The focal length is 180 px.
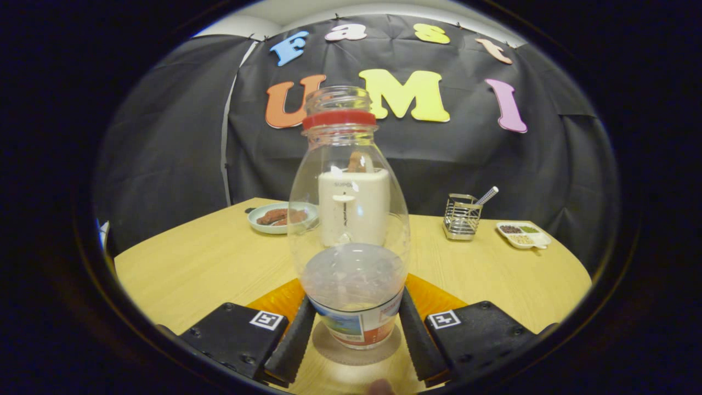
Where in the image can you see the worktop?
(192, 269)

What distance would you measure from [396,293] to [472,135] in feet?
2.133

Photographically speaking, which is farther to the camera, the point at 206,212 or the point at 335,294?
the point at 206,212

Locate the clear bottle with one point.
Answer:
(351,230)

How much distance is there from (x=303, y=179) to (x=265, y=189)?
811 millimetres

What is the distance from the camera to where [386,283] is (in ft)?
0.267

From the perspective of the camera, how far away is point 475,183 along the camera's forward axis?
1.750 feet

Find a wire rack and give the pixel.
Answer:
[460, 216]

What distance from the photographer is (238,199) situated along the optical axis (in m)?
0.864

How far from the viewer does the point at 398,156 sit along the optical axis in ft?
1.914

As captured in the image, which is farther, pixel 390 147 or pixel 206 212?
pixel 206 212

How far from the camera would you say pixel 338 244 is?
76 millimetres

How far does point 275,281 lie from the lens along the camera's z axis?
234 mm

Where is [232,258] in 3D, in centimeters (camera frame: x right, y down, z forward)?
(-24.9, 12.6, 28.5)

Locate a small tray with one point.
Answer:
[524, 235]

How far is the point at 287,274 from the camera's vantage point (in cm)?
25.4

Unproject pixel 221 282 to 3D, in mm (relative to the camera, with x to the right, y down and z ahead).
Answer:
(-232, 155, 214)

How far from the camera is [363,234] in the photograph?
75mm

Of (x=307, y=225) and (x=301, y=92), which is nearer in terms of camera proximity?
(x=307, y=225)

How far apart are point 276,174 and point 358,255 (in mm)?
771

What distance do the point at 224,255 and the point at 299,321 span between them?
33.3 cm
